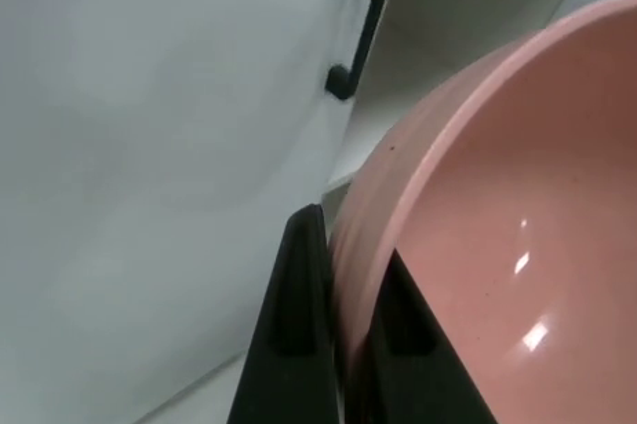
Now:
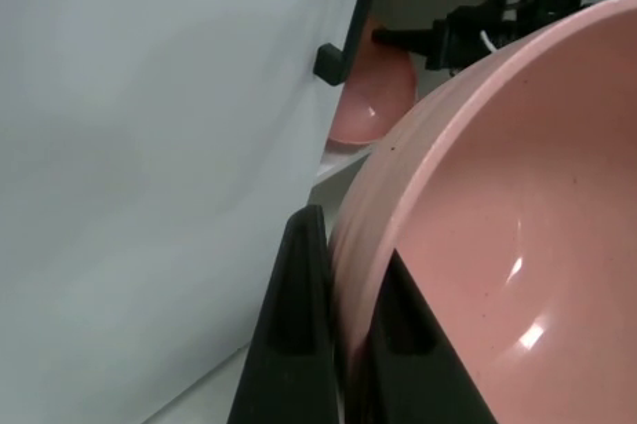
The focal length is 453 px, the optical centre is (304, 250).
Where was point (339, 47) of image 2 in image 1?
[349, 67]
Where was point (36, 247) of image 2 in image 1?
[70, 230]
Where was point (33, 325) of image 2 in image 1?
[62, 301]
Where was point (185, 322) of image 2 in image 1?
[196, 314]
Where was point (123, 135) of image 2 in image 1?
[151, 137]
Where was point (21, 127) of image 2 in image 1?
[68, 126]
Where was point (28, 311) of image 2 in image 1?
[58, 288]
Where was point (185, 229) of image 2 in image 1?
[201, 225]
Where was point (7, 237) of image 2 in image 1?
[48, 219]
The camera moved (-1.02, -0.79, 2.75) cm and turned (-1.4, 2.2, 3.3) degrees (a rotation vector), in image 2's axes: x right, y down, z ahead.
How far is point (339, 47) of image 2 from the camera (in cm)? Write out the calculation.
Same point in image 1: (349, 67)
Lens distortion: small
Corrected for the turn = (349, 67) rotated by (1.4, -2.2, -3.3) degrees = (321, 53)
Disparity in x = 321 - 339 = -18 px
Pixels from centre = 321 - 304 = 17 px
Depth = (focal length * move right - pixels from centre * move ahead) / disparity = (453 * (-1.02) - 17 * 2.75) / (-18) = (-462.06 - 46.75) / (-18) = -508.81 / (-18) = 28.3 cm
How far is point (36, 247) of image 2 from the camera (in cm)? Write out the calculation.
Same point in image 1: (70, 230)
Lens distortion: small
Corrected for the turn = (70, 230) rotated by (1.4, -2.2, -3.3) degrees = (46, 233)
Disparity in y = 233 - 247 = -14 px
Pixels from centre = 233 - 250 = -17 px
Depth = (focal length * move down - pixels from centre * move ahead) / disparity = (453 * (-0.79) - (-17) * 2.75) / (-14) = (-357.87 - (-46.75)) / (-14) = -311.12 / (-14) = 22.2 cm
